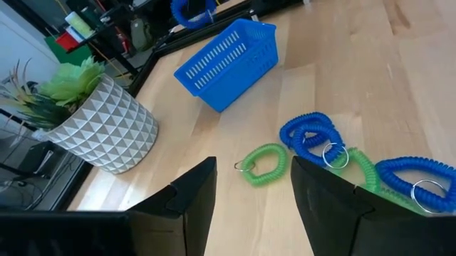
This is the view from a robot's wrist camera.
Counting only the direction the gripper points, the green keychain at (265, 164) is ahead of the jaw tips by 139 millimetres.
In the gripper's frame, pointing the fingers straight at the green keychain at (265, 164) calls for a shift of 30 millimetres right and 72 millimetres down.
